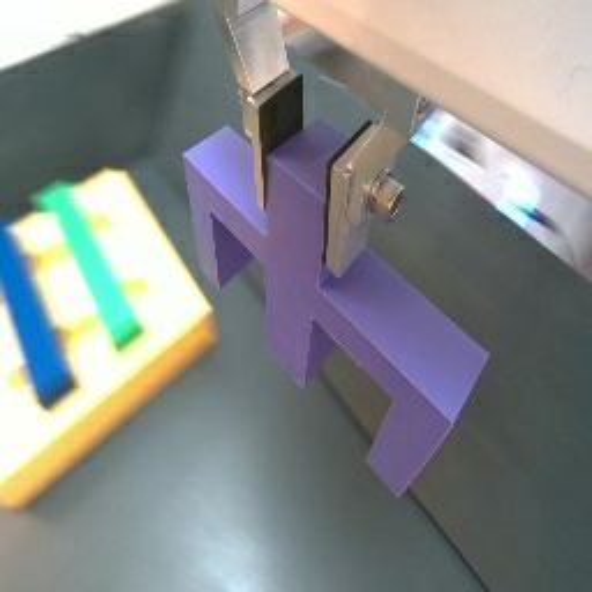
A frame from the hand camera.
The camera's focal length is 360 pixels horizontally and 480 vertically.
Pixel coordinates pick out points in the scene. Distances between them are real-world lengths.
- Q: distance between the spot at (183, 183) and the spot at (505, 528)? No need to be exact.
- about 516 mm
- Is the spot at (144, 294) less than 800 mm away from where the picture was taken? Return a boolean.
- true
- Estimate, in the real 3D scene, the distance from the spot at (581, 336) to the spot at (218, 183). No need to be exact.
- about 294 mm
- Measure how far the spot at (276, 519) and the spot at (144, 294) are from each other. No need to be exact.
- about 229 mm
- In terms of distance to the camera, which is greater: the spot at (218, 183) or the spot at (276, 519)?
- the spot at (276, 519)
